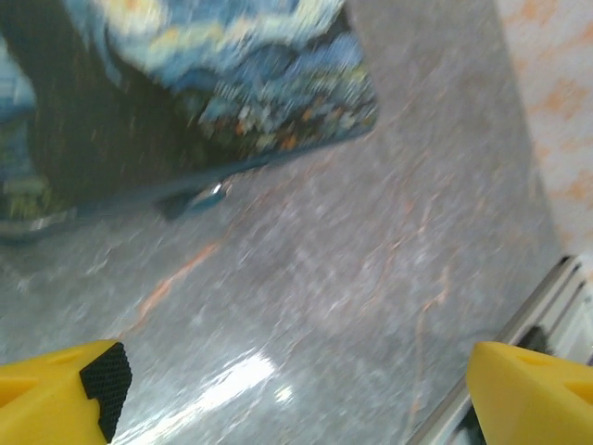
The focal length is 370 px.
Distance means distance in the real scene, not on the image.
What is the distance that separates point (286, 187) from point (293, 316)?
0.083 m

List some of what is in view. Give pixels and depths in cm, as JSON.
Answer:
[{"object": "tin", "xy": [232, 74], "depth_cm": 13.5}]

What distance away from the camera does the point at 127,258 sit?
17.5cm

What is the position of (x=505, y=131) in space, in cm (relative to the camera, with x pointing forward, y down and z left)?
(47.4, -12.1, -28.0)

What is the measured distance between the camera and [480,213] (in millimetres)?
399

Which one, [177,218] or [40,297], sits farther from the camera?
[177,218]

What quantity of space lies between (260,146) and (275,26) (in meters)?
0.055

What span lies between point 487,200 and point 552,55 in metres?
0.298

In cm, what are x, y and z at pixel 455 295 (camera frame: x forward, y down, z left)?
(34.6, 6.9, -15.6)

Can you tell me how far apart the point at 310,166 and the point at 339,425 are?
0.576ft

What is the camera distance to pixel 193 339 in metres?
0.189

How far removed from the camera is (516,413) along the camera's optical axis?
0.075m

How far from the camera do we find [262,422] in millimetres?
206

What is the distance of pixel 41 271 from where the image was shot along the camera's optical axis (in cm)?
15.3

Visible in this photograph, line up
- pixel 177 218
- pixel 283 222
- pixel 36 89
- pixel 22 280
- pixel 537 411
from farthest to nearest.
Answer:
pixel 283 222, pixel 177 218, pixel 22 280, pixel 36 89, pixel 537 411

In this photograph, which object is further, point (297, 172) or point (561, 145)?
point (561, 145)

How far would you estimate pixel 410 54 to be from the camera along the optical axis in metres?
0.357

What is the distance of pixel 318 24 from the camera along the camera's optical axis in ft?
0.552
